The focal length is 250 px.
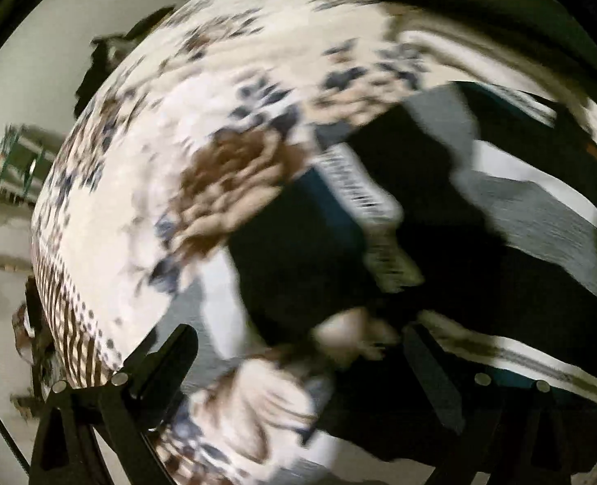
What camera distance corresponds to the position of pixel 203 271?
7.28 inches

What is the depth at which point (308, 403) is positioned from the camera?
0.143 m

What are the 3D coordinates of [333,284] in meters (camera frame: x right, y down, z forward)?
(0.021, 0.026, 0.153)

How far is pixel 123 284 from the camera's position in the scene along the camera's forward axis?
0.687 ft

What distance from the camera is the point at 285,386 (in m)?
0.149

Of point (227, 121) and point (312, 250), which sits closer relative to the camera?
point (312, 250)

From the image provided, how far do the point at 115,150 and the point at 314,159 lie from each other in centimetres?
30.2

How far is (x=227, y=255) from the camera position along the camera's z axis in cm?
17.8

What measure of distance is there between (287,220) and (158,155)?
7.32 inches

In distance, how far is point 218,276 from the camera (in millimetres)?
176

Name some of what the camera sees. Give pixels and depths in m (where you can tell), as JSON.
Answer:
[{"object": "floral bedspread", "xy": [199, 110], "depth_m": 0.243}, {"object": "striped sweater", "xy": [535, 216]}]

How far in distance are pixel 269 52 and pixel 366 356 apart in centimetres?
33.0

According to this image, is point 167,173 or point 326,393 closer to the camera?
point 326,393

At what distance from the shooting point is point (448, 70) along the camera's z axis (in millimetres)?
184

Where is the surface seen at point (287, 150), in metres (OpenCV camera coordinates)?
(-0.009, -0.075, 0.197)

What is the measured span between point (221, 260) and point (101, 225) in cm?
20.4

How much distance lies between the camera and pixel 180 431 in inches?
6.32
